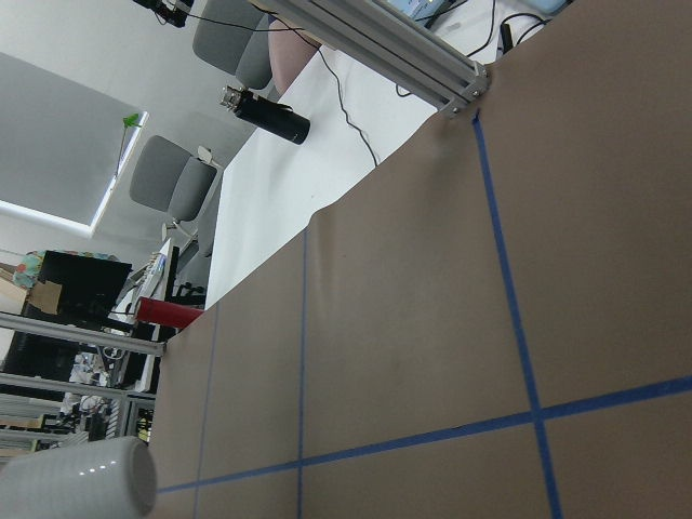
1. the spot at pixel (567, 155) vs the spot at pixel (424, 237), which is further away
spot at pixel (424, 237)
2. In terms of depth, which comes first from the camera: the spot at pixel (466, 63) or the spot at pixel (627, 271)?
spot at pixel (627, 271)
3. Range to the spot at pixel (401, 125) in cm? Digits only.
93.4
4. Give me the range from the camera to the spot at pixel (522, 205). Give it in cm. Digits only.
50.6
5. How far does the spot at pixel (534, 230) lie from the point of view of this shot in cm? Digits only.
48.6
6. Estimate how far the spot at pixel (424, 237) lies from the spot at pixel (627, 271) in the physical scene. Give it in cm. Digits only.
25.8
